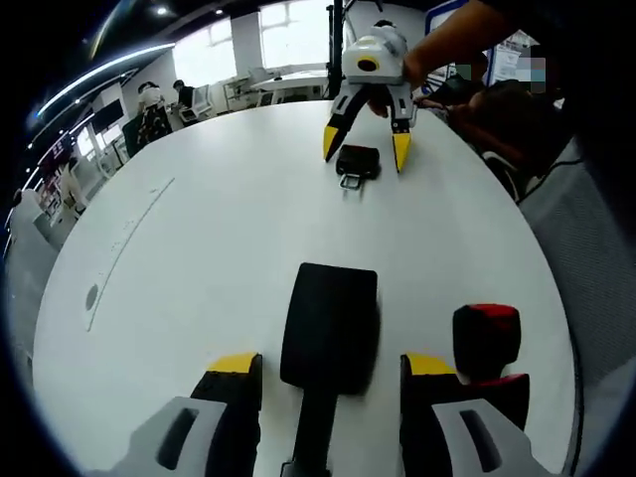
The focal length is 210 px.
less depth (the point at (x=397, y=253) vs the point at (x=486, y=382)) - the point at (x=486, y=382)
range the point at (x=217, y=297) to the point at (x=486, y=382) - 20.4 cm
measured distance the point at (x=397, y=253) to the point at (x=452, y=221) - 8.4 cm
proximity winner the point at (x=417, y=314) vs the point at (x=452, y=221) - the point at (x=417, y=314)
depth at the point at (x=170, y=228) - 20.8 cm
est. distance the point at (x=170, y=228) to the point at (x=363, y=185) - 24.1 cm
